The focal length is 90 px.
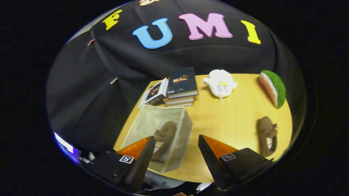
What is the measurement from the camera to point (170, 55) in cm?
67.2

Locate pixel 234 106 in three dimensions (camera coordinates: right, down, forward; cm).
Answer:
(30.1, 3.2, 40.2)

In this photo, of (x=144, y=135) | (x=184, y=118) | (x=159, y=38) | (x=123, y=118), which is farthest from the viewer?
(x=123, y=118)

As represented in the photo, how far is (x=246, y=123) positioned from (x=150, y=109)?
0.460m

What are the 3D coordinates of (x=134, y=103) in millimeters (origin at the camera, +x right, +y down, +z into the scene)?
(-591, 33, 1157)

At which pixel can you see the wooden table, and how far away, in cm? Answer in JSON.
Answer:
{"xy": [226, 119], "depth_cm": 37.1}

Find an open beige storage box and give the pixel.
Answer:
[178, 122]

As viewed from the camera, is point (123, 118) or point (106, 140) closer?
point (106, 140)

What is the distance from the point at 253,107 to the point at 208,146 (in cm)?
43.7

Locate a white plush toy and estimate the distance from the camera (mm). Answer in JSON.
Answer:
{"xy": [220, 83], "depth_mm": 424}

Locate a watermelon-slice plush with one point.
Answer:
(274, 88)

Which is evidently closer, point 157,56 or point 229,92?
point 229,92

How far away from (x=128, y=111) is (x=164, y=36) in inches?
42.03

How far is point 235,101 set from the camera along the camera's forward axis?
1.385 feet

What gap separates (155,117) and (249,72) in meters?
0.924

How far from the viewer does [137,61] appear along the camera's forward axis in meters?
0.741

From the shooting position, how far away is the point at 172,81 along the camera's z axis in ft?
1.736

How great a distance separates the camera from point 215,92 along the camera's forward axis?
449 mm

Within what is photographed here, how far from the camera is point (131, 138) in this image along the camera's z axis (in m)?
0.299

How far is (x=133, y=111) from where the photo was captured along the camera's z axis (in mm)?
708

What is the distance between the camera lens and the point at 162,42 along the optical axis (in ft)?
1.900
